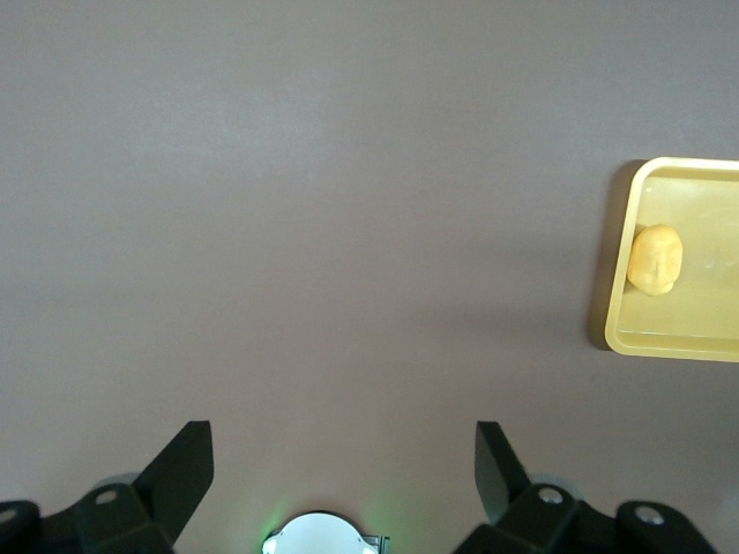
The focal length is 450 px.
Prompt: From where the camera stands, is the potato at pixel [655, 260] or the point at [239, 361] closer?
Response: potato at pixel [655, 260]

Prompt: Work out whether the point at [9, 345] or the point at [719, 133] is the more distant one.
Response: point at [9, 345]

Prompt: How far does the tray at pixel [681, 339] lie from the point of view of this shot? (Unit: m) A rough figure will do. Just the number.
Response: 0.61

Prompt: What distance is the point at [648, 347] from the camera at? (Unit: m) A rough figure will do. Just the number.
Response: 0.60

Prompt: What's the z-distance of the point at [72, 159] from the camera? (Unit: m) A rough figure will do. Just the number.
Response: 0.62

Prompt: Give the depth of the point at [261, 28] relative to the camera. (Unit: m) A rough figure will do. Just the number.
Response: 0.57

